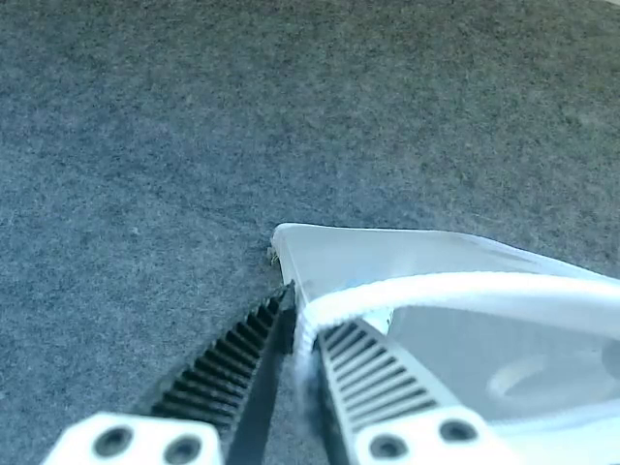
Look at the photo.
The spot at pixel (x=297, y=212) lies at roughly 31.7 centimetres from the camera.
The distance from the camera to the spot at pixel (x=28, y=412) is 27.1 centimetres.
Straight-line distance, the spot at pixel (x=297, y=212) to the spot at pixel (x=456, y=418): 24.7 centimetres.
